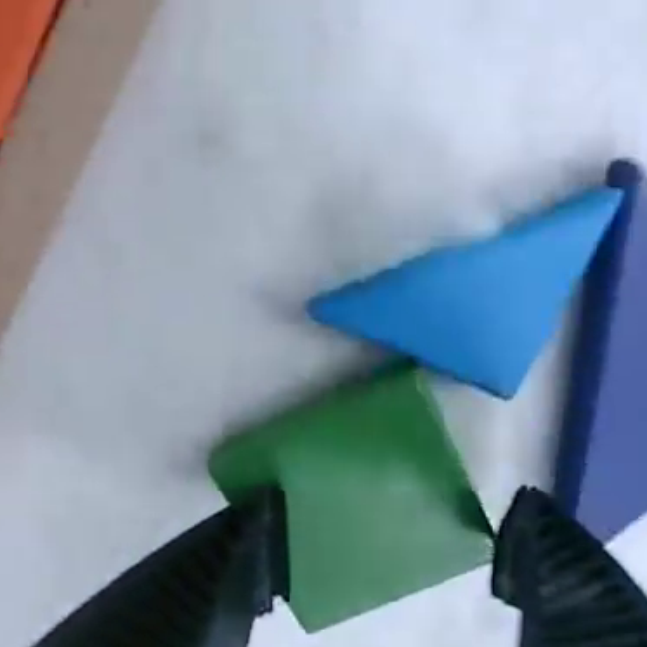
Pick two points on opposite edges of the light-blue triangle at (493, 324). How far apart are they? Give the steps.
True size ≈ 2.3 cm
Endpoints: (462, 243), (518, 387)
Size in the image = sqrt((518 - 462)^2 + (387 - 243)^2) = 155 px
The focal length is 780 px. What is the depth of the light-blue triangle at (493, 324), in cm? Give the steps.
Depth = focal length * true size / size in the image = 780 * 2.3 / 155 = 11.6 cm
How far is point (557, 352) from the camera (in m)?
0.124
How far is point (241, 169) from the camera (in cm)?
10.9
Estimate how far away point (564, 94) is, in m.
0.112
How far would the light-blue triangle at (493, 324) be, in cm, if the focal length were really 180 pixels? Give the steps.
Depth = focal length * true size / size in the image = 180 * 2.3 / 155 = 2.7 cm
